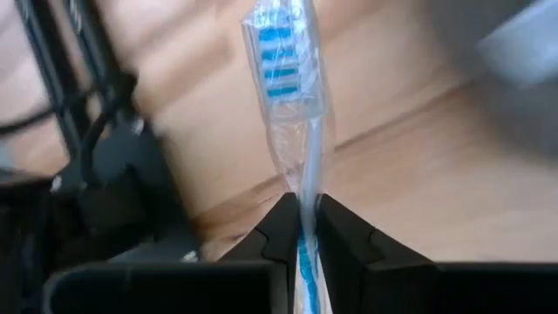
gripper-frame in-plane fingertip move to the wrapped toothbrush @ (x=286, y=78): left 0.8 centimeters; up 4.8 centimeters
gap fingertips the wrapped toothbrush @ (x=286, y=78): 5.1 centimeters
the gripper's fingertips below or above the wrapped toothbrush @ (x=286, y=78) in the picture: below
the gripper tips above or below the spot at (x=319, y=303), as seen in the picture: above
